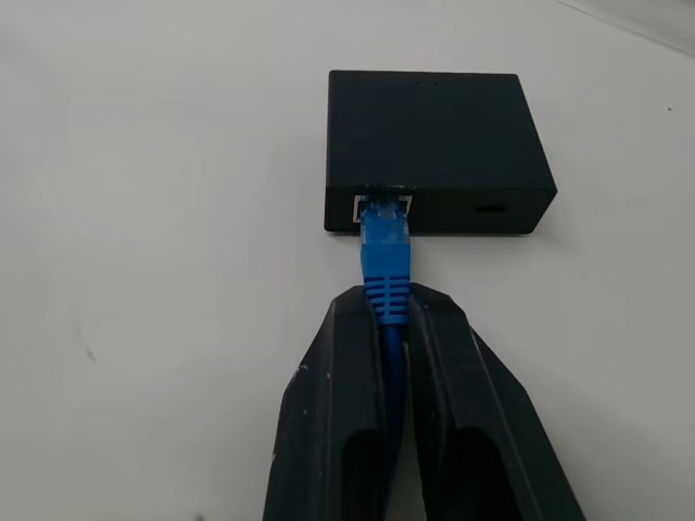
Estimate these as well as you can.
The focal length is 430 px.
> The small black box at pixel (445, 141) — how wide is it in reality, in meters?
The small black box at pixel (445, 141) is approximately 0.053 m in width.
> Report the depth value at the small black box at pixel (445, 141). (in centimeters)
The small black box at pixel (445, 141) is at a depth of 10.3 cm.
